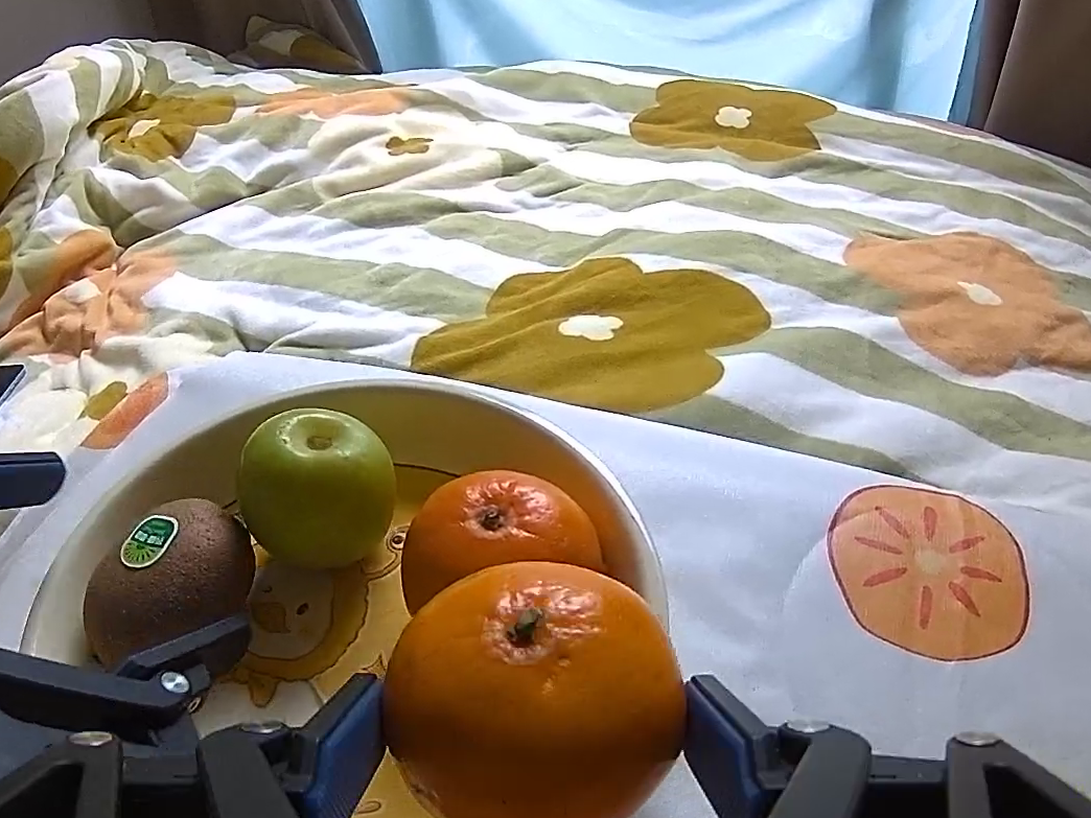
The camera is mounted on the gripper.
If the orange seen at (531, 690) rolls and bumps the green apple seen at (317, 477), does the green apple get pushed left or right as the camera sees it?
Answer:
Left.
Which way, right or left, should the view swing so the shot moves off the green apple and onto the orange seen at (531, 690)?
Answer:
Right.
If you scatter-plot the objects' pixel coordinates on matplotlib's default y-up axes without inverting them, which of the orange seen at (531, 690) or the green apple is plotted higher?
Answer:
The orange.
